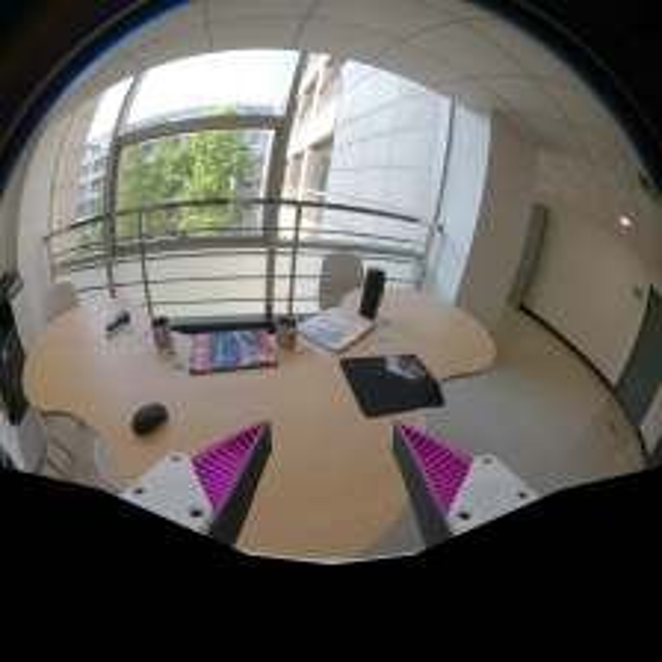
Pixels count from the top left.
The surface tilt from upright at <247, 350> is 89°.
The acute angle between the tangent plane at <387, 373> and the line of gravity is 90°.
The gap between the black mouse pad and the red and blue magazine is 0.202 m.
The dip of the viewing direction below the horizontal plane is 31°.
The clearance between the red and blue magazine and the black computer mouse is 0.167 m.
